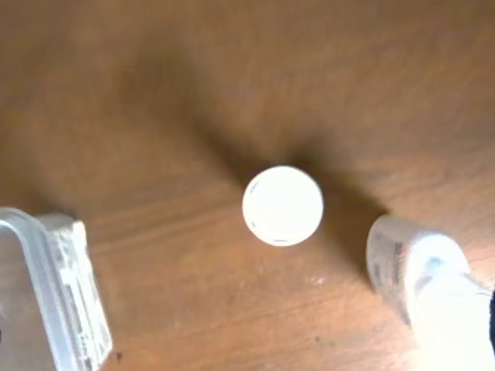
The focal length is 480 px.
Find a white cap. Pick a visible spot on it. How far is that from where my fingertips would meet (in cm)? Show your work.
Where the fingertips would meet: at (223, 316), depth: about 9.5 cm
White cap: at (282, 202), depth: about 21.0 cm
Forward = object depth - fingertip depth = 21.0 - 9.5 = 11.5 cm
Right of the fingertips: about 2.6 cm
Down from the fingertips: about -0.8 cm
Total distance = sqrt(forward^2 + right^2 + down^2) = sqrt(11.5^2 + 2.6^2 + (-0.8)^2) = 11.8 cm
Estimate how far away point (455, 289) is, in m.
0.23
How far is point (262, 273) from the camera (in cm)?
34.5
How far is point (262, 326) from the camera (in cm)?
34.3
